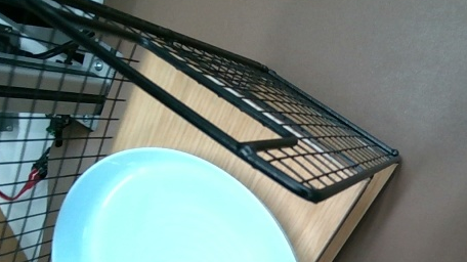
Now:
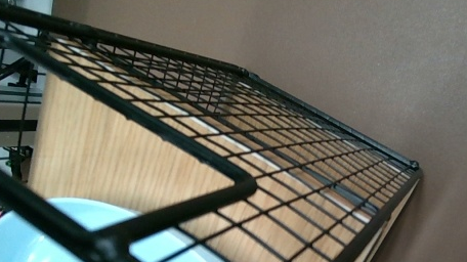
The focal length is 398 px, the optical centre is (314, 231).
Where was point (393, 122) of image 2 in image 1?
[381, 118]
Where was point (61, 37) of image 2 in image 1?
[154, 37]
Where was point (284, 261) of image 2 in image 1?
[315, 177]
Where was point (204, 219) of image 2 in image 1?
[246, 170]
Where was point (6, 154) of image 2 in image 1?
[47, 121]
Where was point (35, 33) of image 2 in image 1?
[139, 33]
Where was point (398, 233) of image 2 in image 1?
[379, 207]
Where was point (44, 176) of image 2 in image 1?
[126, 134]
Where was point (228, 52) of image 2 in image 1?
[252, 51]
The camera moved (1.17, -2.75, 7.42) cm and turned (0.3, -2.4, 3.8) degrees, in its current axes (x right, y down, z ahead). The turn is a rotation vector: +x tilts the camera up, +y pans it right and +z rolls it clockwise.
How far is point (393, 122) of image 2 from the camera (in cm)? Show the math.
Match in image 1: (381, 118)
Lens distortion: small
Without the rotation = (381, 118) rotated by (-0.3, 2.4, -3.8) degrees = (391, 115)
Shift in y = 115 - 122 = -7 px, too small to triangulate
Depth by eye ≈ 28.0 cm
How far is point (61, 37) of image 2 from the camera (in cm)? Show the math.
Match in image 1: (154, 37)
Lens distortion: small
Without the rotation = (154, 37) rotated by (-0.3, 2.4, -3.8) degrees = (161, 53)
Shift in x = 161 - 61 = 100 px
Pixels from centre = 161 - 314 = -153 px
Depth = (focal length × move right - pixels from centre × move ahead) / shift = (398 × 1.17 - (-153) × 7.42) / 100 = (465.66 - (-1135.26)) / 100 = 1600.92 / 100 = 16.0 cm
